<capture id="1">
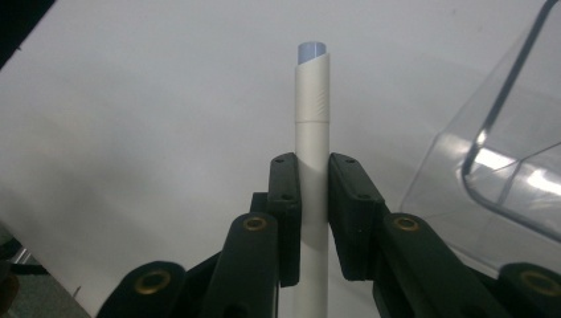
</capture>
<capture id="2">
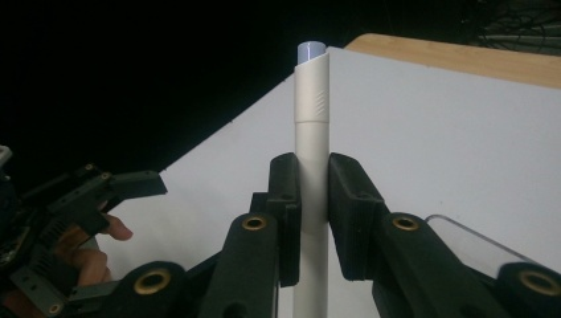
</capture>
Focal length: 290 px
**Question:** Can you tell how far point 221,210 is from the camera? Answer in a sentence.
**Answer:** I'd estimate 0.352m.

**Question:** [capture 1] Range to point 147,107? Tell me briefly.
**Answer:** 0.225m.

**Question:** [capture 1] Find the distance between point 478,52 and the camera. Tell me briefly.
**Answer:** Depth: 0.178m.

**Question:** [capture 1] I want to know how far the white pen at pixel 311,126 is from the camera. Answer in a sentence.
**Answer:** That's 0.085m.

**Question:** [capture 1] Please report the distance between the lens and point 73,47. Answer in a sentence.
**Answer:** It's roughly 0.261m from the lens.

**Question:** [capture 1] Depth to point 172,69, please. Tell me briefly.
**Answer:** 0.229m.

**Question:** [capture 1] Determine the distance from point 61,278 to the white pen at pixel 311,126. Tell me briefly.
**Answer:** 0.223m

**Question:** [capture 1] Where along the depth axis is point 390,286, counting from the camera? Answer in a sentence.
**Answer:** Its depth is about 0.065m.

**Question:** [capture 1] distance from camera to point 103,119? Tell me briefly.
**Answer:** About 0.231m.

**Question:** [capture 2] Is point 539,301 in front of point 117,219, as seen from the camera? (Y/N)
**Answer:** Y

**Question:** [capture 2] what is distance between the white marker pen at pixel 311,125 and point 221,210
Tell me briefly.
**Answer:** Straight line: 0.288m.

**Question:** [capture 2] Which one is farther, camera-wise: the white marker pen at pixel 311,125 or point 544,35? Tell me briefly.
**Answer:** Farther: point 544,35

